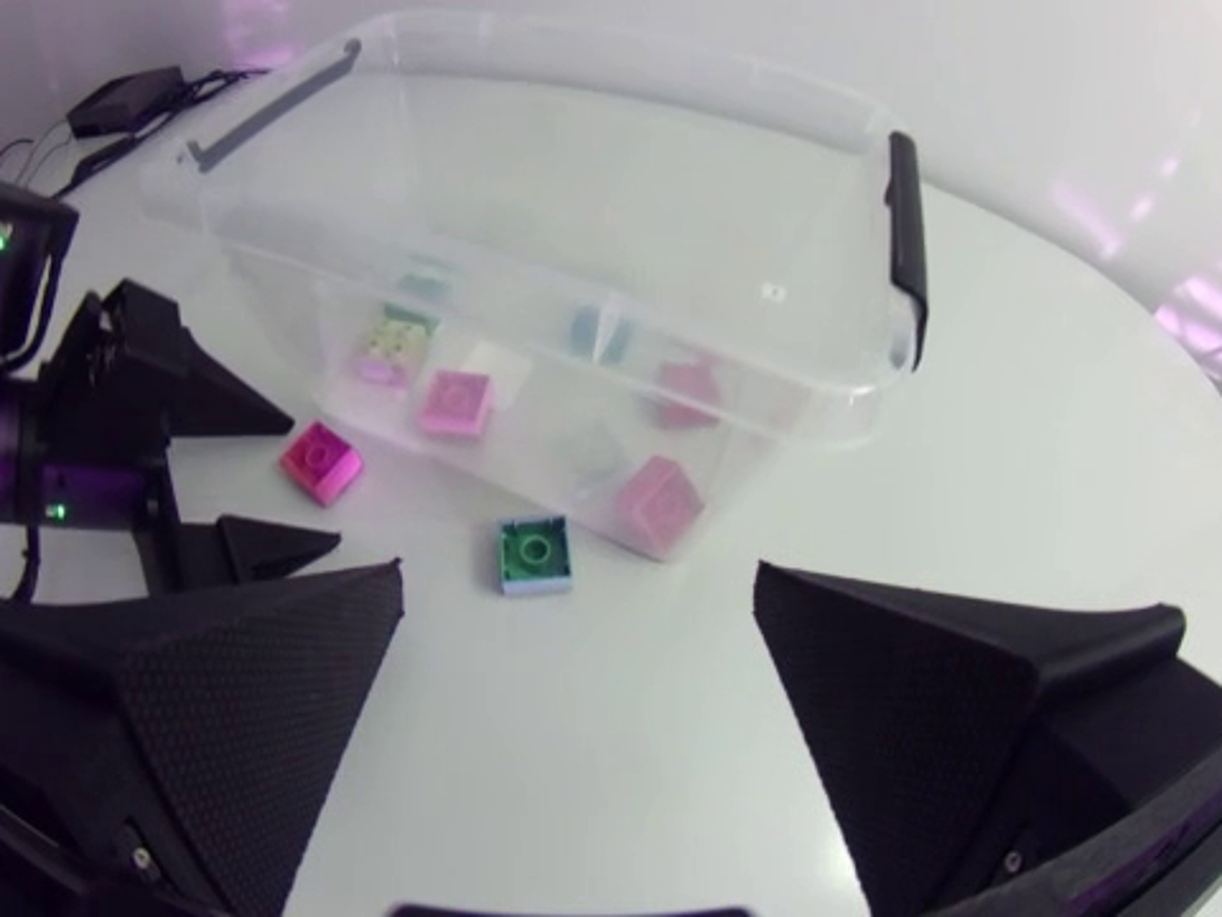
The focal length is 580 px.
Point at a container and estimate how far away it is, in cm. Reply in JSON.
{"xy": [561, 154], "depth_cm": 28.4}
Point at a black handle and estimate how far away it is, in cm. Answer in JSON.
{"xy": [907, 243], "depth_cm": 14.0}
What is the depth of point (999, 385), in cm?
35.0
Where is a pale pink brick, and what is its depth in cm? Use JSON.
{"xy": [658, 500], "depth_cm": 22.6}
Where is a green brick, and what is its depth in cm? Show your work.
Pixel: (535, 554)
Edge pixels: (497, 556), (568, 556)
Apparent span = 568 - 497 = 71 px
True span ≈ 3.3 cm
Distance from the camera = focal length * true span / apparent span = 580 * 3.3 / 71 = 27.0 cm
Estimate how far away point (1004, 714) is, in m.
0.04
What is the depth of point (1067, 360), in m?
0.37
